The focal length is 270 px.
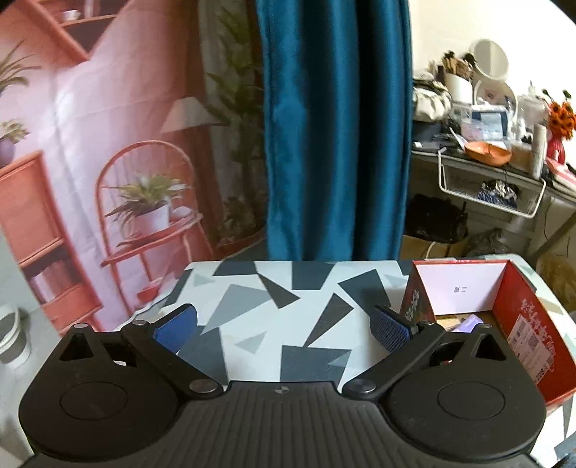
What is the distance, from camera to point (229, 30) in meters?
0.878

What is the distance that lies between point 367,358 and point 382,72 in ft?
1.905

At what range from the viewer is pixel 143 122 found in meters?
0.771

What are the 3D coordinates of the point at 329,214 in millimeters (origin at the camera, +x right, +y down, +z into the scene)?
(108, -68, 615)

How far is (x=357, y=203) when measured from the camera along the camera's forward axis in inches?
25.96

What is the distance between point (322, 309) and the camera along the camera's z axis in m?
0.530

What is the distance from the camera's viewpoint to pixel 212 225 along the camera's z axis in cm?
115.6

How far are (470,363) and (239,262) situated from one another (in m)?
0.659

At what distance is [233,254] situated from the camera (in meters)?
1.298

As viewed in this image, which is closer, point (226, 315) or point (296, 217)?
point (226, 315)

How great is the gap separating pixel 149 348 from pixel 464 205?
1.324 metres

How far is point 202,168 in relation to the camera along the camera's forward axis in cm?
103.0

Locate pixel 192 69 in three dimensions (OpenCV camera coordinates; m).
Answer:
(-0.347, -0.670, 0.835)

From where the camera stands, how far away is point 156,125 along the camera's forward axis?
0.814 m

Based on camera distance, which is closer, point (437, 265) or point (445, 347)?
point (445, 347)

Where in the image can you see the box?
(519,316)

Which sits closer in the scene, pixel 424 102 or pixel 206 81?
pixel 424 102

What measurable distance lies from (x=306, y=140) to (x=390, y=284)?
36.7 cm
